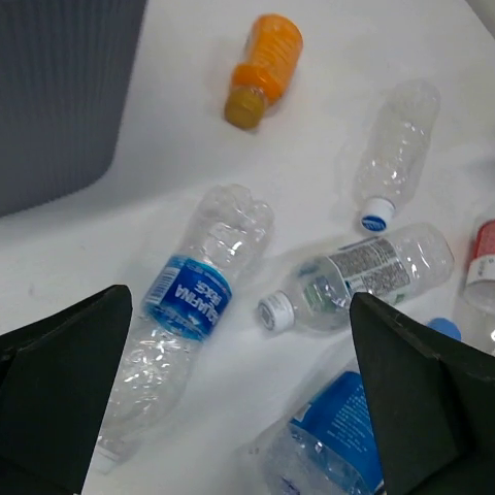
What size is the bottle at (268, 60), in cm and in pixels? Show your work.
True size ≈ 12.2 cm
Opposite edges: (240, 127), (286, 18)
Size in the image = √((286 - 240)² + (127 - 18)²) = 118 px
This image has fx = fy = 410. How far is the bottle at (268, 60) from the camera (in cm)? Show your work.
Depth = focal length · true size / size in the image = 410 · 12.2 / 118 = 42.4 cm
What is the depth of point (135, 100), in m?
0.394
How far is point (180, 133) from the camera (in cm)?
39.8
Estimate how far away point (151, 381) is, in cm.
30.8
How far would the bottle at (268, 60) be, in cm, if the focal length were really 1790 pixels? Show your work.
Depth = focal length · true size / size in the image = 1790 · 12.2 / 118 = 185.1 cm
